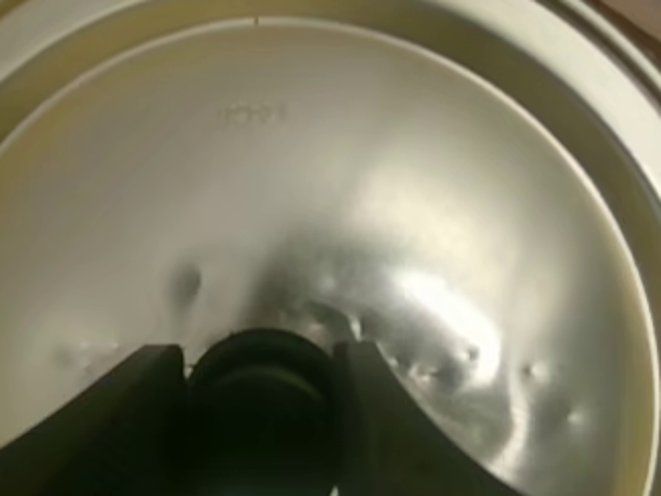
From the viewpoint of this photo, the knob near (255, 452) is 11.4 cm away.
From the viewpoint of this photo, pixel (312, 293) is 14.5 cm away.
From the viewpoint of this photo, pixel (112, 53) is 13.8 cm away.
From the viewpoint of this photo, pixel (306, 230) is 14.4 cm away.
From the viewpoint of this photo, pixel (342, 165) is 14.3 cm away.
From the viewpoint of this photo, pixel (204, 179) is 14.3 cm away.
